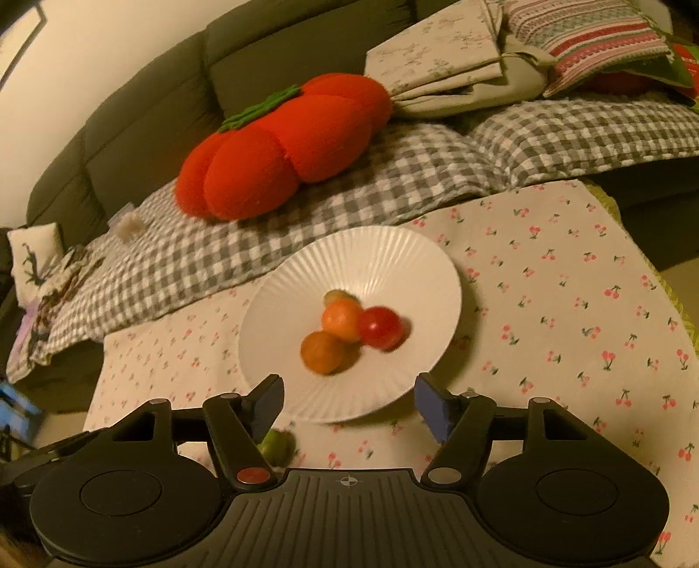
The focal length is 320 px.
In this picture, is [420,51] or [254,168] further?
[420,51]

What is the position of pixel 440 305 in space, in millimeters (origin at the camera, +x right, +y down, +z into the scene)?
(74, 2, 258)

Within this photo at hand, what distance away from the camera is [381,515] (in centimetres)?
4.7

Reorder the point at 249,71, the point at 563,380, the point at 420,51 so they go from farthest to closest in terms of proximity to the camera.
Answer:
the point at 249,71
the point at 420,51
the point at 563,380

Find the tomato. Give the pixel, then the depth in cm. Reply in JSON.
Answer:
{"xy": [381, 328], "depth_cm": 25.4}

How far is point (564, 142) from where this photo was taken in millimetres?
319

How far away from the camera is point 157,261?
0.461 m

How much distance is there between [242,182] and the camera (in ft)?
1.174

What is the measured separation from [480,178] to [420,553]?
38.4 centimetres

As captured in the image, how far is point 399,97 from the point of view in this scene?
1.535 feet

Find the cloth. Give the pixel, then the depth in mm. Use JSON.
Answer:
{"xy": [568, 284], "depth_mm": 248}

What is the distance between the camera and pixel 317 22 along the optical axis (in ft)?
1.930

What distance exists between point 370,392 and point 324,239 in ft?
0.617

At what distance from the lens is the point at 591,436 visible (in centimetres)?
6.0

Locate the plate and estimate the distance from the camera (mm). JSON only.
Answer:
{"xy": [393, 254], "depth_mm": 316}

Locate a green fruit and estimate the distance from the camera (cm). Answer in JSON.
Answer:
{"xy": [275, 446], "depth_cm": 24.4}

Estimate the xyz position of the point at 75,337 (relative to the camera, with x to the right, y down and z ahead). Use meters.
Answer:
(-0.599, 0.077, 0.523)

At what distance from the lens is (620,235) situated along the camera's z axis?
238 millimetres

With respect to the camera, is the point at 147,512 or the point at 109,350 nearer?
the point at 147,512

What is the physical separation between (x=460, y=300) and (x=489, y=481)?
20.1 cm

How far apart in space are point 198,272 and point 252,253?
94mm
